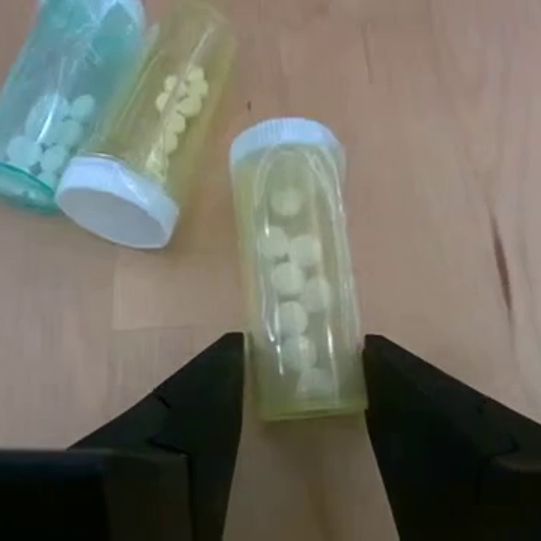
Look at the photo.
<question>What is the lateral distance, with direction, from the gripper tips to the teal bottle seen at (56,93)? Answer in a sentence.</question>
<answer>The lateral shift required before the jaws line up with the teal bottle seen at (56,93) is 0.061 meters left.</answer>
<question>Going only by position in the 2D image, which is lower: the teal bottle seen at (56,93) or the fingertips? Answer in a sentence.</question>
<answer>The fingertips are lower in the 2D image.</answer>
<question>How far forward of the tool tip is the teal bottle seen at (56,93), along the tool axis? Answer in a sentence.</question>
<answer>To be level with the teal bottle seen at (56,93), the gripper must still advance 0.033 meters.</answer>
